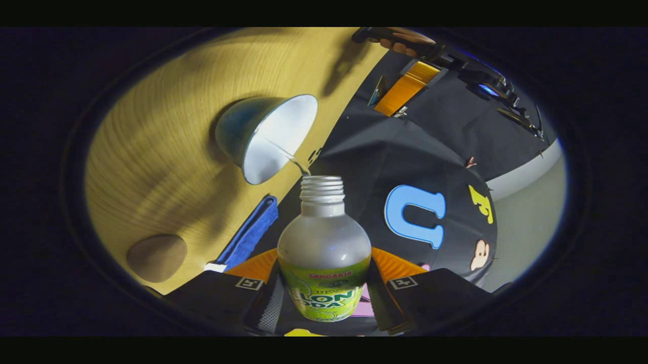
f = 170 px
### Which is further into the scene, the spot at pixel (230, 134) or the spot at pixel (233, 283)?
The spot at pixel (230, 134)

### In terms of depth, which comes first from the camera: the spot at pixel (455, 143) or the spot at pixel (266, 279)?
The spot at pixel (266, 279)

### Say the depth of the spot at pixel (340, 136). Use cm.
61.8 centimetres

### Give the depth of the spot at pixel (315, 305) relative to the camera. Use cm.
9.5 centimetres

